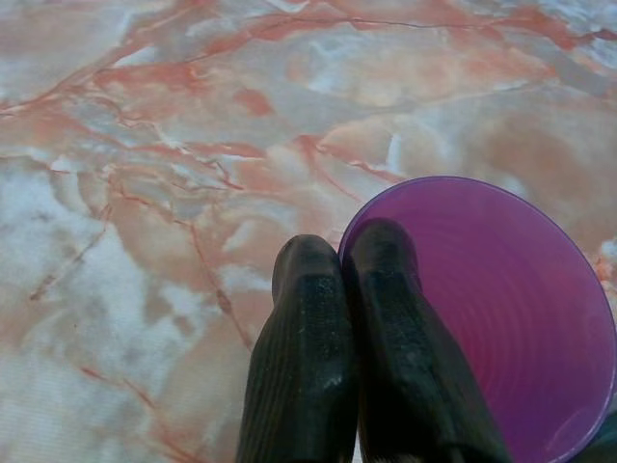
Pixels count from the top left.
**Question:** Which sits in front relative to the camera, the cup @ (501, 309) or the spot at pixel (59, 275)?
**Answer:** cup @ (501, 309)

**Question:** What is the direct line distance between the spot at pixel (59, 275) and the cup @ (501, 309)? I need it in metres.
**Answer:** 0.186

**Question:** If you measured straight from the spot at pixel (135, 262) to the spot at pixel (103, 196) with a ruler, what would you get? I need it in metres.
**Answer:** 0.044

**Question:** What is the depth value of the spot at pixel (528, 355)? I need it in metres.
**Answer:** 0.116

**Question:** Need to know if the spot at pixel (137, 262) is further from the camera than the spot at pixel (334, 166).
**Answer:** no

